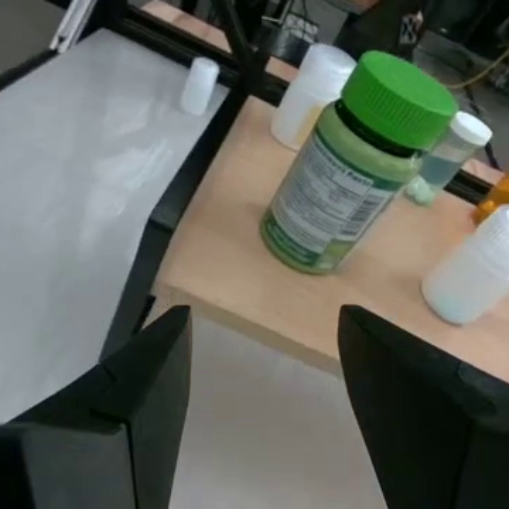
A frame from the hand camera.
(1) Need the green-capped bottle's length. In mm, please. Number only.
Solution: 101
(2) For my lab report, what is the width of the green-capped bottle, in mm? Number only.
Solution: 43
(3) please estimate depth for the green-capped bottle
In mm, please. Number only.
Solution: 181
